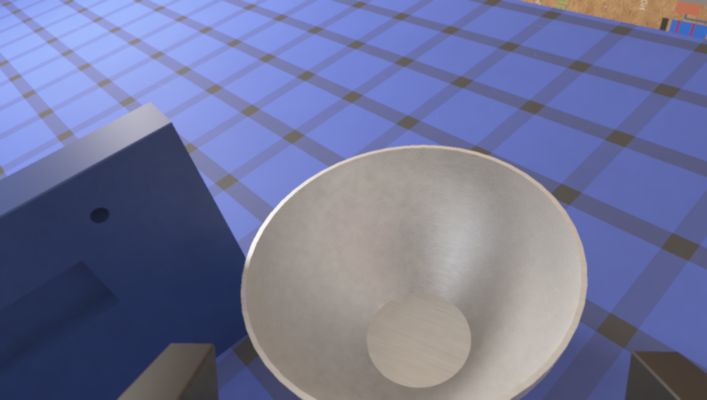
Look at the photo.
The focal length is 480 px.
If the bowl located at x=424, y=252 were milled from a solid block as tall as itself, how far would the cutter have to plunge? Roughly 6.0 centimeters
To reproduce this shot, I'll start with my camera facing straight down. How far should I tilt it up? Roughly 46°
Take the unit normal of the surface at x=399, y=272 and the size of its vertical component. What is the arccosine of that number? Roughly 46°
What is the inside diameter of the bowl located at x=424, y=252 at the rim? Roughly 11.7 centimeters
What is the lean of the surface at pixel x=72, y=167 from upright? Roughly 90°
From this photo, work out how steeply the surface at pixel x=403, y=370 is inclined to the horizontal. Roughly 0°
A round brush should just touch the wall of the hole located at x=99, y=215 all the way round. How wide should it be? Roughly 0.6 centimeters
